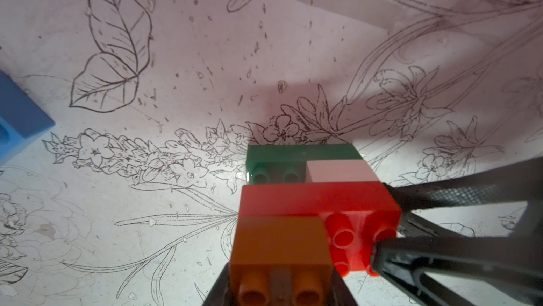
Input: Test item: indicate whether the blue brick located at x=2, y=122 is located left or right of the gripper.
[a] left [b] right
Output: [a]
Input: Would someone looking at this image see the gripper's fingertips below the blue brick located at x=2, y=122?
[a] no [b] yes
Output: [b]
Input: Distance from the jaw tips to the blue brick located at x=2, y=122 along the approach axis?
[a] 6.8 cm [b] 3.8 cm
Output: [b]
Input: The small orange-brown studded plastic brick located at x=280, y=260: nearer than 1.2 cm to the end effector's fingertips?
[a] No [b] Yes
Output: [a]
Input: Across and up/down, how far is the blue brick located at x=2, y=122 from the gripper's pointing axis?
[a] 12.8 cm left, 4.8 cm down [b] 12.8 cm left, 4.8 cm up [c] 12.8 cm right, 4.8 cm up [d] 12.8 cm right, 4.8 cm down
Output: [b]
